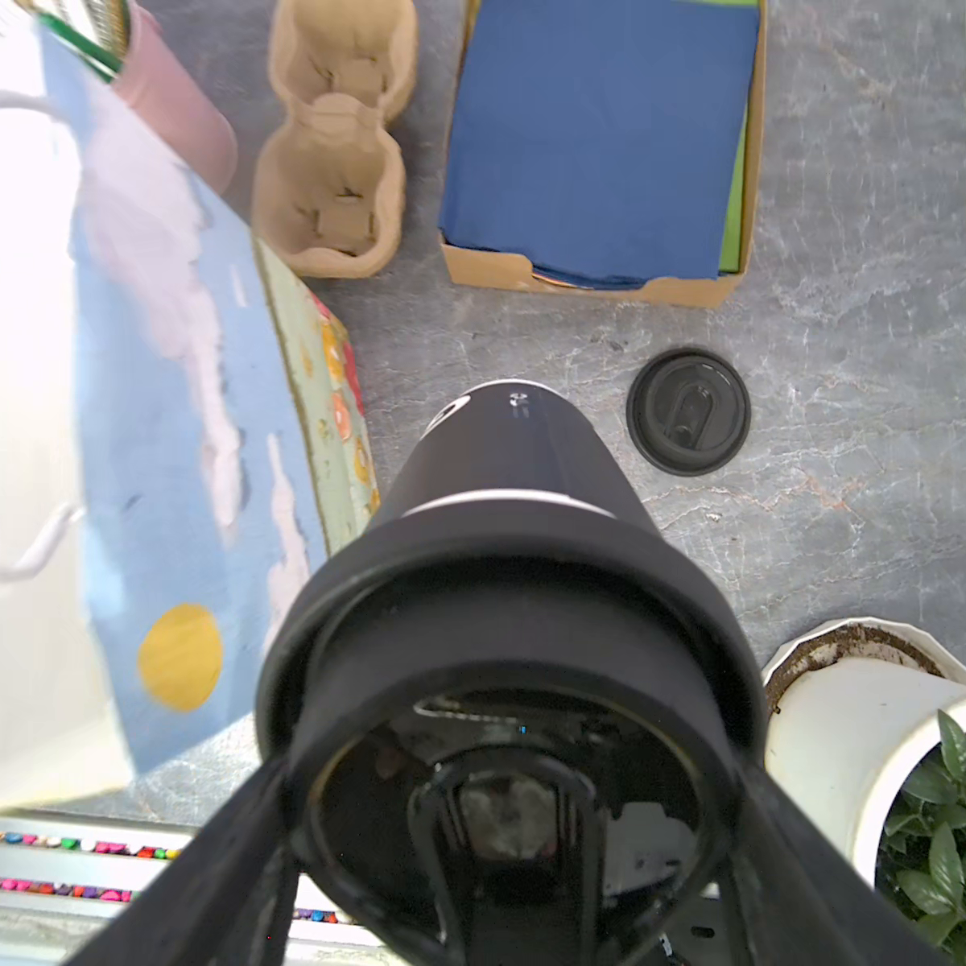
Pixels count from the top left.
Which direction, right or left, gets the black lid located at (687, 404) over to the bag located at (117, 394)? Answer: left
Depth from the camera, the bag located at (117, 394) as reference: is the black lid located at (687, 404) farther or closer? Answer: farther
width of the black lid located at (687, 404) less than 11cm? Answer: yes
